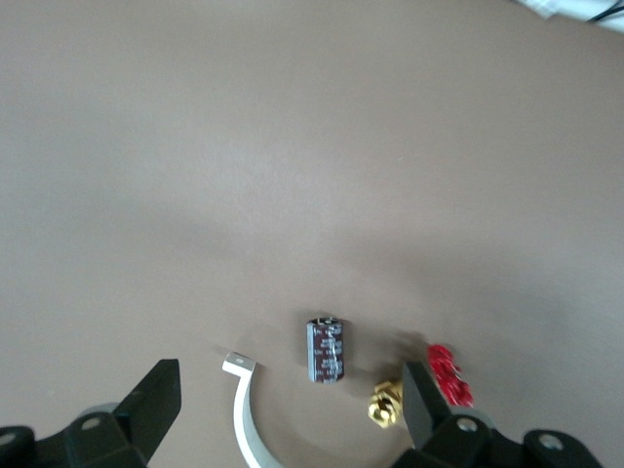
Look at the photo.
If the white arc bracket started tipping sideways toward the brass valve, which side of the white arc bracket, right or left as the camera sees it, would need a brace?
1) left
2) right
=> 2) right
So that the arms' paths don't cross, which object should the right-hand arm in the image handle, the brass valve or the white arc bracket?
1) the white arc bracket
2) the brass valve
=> 2) the brass valve
